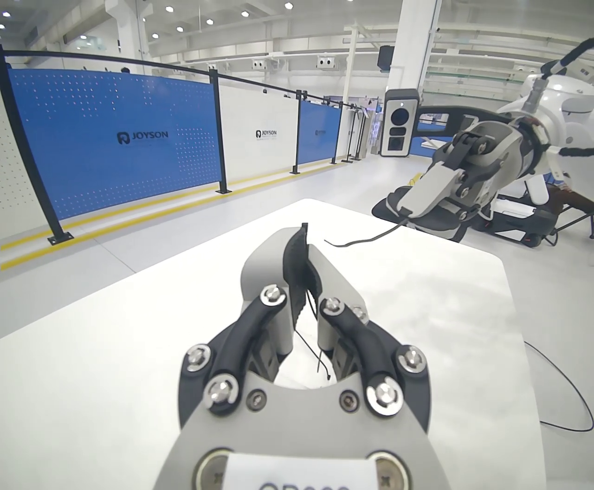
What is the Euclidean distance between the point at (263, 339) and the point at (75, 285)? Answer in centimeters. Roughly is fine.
157
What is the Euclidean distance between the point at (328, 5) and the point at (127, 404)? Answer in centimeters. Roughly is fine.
636
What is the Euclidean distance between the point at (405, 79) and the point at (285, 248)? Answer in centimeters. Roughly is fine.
486
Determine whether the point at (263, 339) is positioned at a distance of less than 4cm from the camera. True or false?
False.
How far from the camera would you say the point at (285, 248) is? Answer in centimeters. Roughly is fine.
11
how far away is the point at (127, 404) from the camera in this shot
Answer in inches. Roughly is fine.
8
